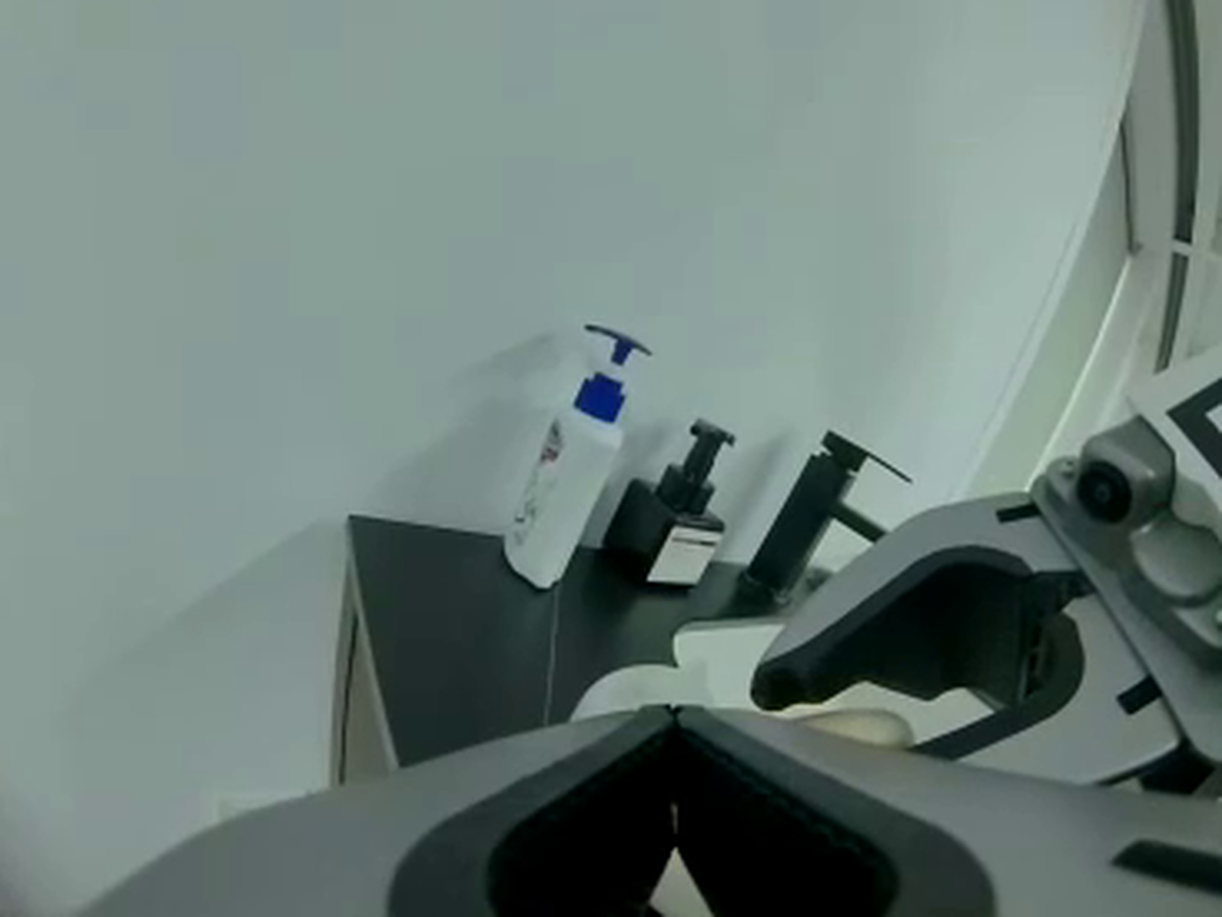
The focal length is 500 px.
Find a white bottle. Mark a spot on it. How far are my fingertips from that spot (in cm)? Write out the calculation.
Where the fingertips would meet: at (699, 699), depth ≈ 11.0 cm
White bottle: at (582, 443), depth ≈ 30.1 cm
Forward = object depth - fingertip depth = 30.1 - 11.0 = 19.1 cm
Right of the fingertips ≈ -5.8 cm
Down from the fingertips ≈ -6.9 cm
Straight-line distance = √(forward² + right² + down²) = √(19.1² + (-5.8)² + (-6.9)²) = 21.1 cm
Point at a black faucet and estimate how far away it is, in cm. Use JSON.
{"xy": [811, 506], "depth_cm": 49.2}
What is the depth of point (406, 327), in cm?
27.3
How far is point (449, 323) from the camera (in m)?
0.287
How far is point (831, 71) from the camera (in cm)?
35.0
